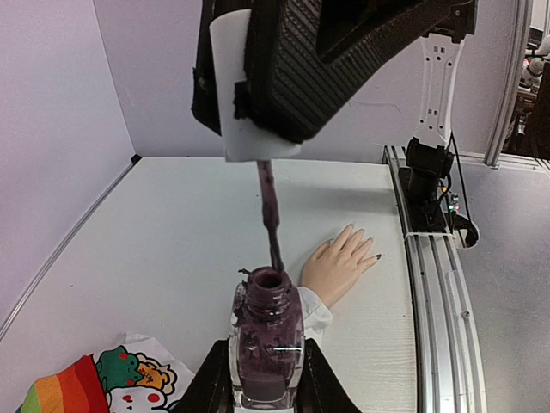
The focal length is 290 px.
camera to point (39, 359) distance pls
Use millimeters.
341 mm
Determine the distance from point (133, 272) to point (347, 348). Use millimeters.
386 mm
What's the range from the camera to point (133, 272) (millimeters)?
490 mm
How far away from the viewer does point (351, 344) sit (millimeters)?
354 mm
depth of point (100, 346)
Use millimeters.
370 mm
Which is at less depth: point (496, 255) or point (347, 348)?
Point (347, 348)
Estimate the real-world distance between point (450, 270) and point (351, 344). Use millimeters.
210 mm
Find the distance between point (450, 270) and the camera. Use millimeters.
408 mm
